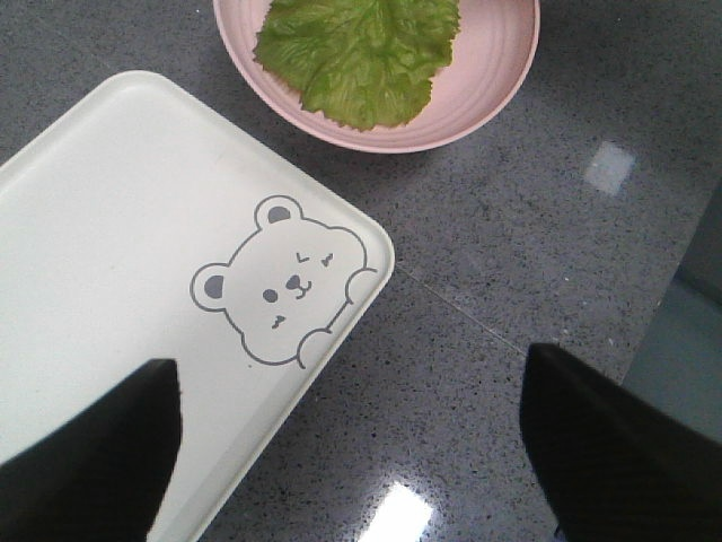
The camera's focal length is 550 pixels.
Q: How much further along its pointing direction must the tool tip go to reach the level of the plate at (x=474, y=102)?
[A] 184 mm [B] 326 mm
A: [B]
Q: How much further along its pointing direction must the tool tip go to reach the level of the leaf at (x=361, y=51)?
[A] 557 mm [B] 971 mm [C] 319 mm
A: [C]
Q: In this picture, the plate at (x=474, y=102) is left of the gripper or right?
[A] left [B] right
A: [B]
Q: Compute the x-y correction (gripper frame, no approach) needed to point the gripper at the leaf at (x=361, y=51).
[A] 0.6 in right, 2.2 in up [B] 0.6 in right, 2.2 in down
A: [A]
